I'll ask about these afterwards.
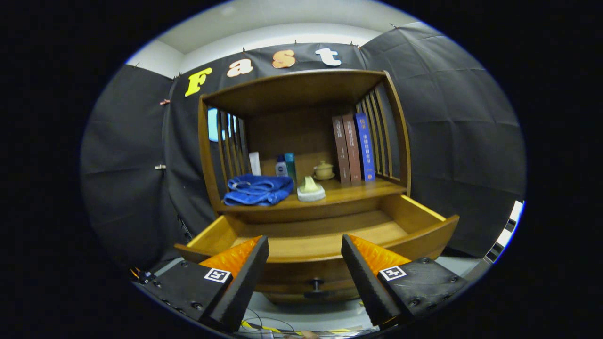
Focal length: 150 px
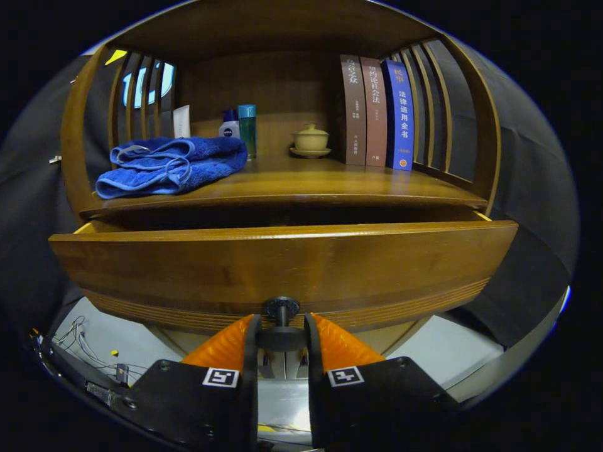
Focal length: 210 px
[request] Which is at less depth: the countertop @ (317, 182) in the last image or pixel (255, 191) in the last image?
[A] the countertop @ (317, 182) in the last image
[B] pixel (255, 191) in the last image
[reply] [B] pixel (255, 191) in the last image
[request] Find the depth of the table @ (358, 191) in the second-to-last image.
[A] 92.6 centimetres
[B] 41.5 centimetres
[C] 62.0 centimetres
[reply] [B] 41.5 centimetres
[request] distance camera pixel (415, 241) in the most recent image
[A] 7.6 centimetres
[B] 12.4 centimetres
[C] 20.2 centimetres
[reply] [B] 12.4 centimetres
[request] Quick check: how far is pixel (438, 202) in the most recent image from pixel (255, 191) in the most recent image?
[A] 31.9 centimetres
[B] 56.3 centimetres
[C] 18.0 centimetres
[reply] [C] 18.0 centimetres
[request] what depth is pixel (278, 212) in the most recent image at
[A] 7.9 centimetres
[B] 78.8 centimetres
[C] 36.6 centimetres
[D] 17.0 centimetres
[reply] [D] 17.0 centimetres
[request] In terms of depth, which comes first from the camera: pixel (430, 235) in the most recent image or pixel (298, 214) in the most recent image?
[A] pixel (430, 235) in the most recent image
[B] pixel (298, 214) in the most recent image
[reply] [A] pixel (430, 235) in the most recent image
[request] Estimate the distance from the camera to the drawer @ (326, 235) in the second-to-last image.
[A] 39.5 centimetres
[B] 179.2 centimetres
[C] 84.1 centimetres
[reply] [A] 39.5 centimetres
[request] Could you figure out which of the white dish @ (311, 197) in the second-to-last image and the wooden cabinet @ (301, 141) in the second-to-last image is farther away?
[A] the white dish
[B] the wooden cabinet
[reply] [B] the wooden cabinet
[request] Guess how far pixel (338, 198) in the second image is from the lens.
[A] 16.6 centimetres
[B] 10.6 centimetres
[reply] [A] 16.6 centimetres
